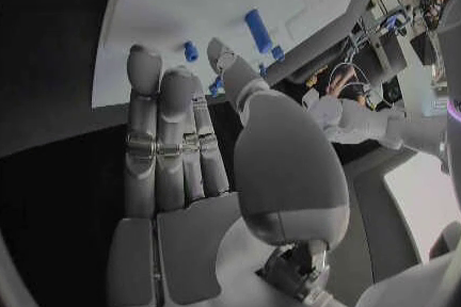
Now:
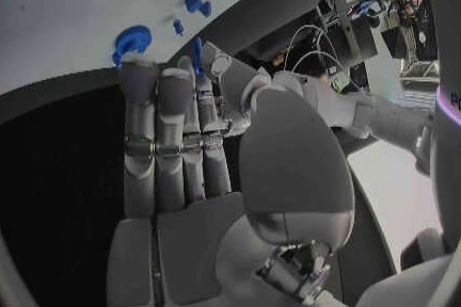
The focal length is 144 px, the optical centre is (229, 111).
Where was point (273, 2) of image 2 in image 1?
[318, 40]
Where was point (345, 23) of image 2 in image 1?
[374, 41]
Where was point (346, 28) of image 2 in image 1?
[375, 45]
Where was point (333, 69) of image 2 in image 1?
[366, 87]
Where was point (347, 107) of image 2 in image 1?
[379, 121]
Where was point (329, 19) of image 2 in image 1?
[359, 38]
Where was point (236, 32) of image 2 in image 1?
[287, 65]
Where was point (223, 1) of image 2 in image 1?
[289, 47]
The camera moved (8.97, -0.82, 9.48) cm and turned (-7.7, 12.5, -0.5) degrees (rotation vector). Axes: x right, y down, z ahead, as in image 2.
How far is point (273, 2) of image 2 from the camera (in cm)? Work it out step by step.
Match in image 1: (318, 40)
Lens distortion: too large to triangulate
Depth ≈ 34.2 cm
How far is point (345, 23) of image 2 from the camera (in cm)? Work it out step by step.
Match in image 1: (374, 41)
Lens distortion: too large to triangulate
Depth ≈ 93.2 cm
